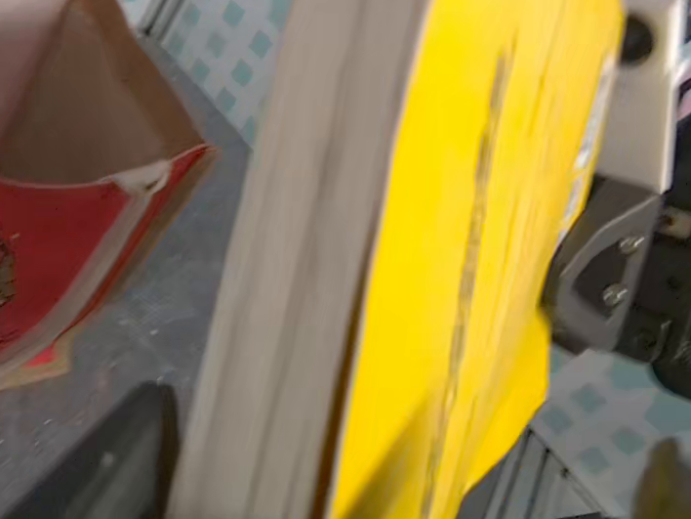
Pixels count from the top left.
From the camera's point of view, is pixel (60,365) or pixel (430,217) farther away?
Pixel (60,365)
camera to pixel (376,324) distance pls
I need it in m.
0.084 m
Where along the depth axis is pixel (398,49), counting from the camera? I need it in m.
0.074 m
Please compute the straight-line distance between pixel (501,85) and pixel (464,468). I need it in m.
0.088 m
